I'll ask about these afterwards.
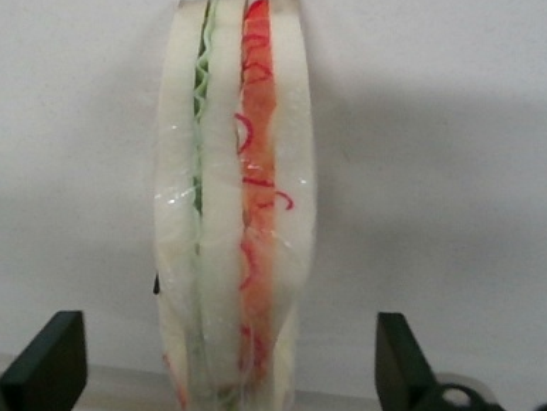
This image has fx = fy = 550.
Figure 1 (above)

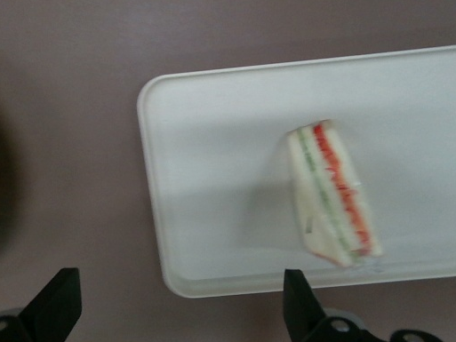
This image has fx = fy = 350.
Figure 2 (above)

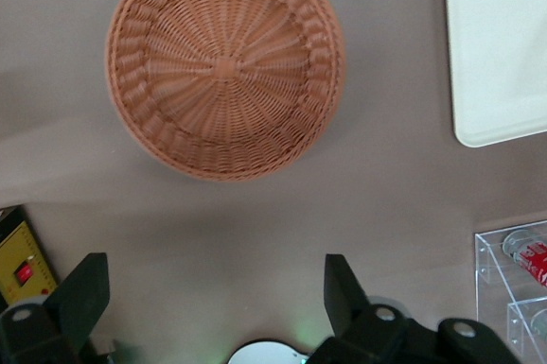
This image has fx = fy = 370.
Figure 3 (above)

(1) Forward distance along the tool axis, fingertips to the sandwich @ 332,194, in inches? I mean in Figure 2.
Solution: Roughly 6 inches.
